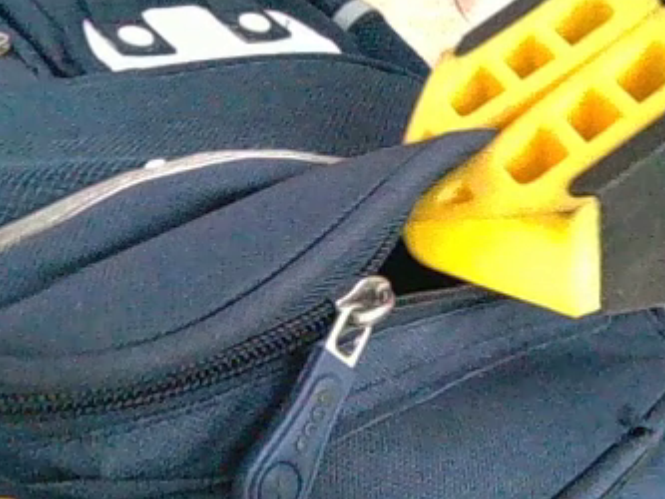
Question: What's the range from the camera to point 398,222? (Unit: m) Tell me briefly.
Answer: Measured from the camera, point 398,222 is 0.143 meters away.

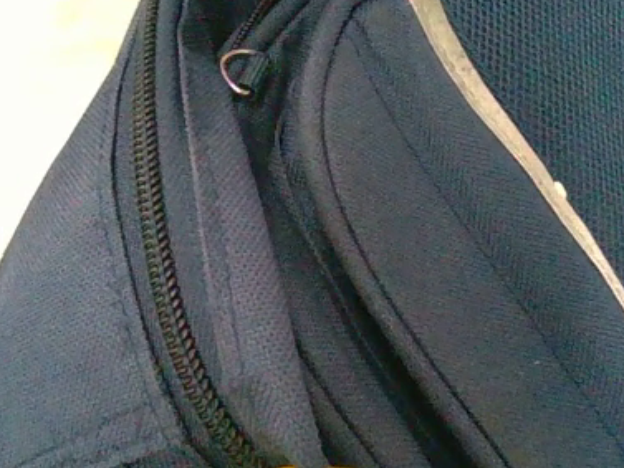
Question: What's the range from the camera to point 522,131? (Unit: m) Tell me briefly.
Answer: Measured from the camera, point 522,131 is 0.140 meters away.

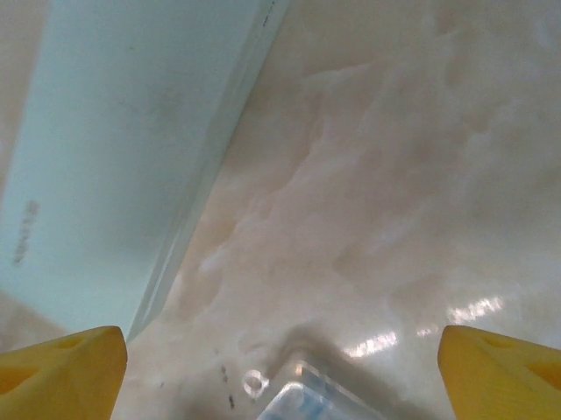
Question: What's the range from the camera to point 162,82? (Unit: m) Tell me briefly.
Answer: Measured from the camera, point 162,82 is 0.105 meters away.

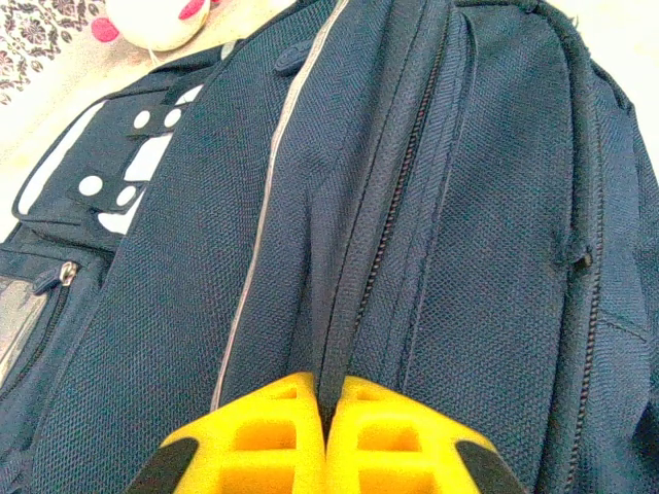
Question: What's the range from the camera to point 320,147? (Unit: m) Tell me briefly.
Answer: Measured from the camera, point 320,147 is 0.129 meters away.

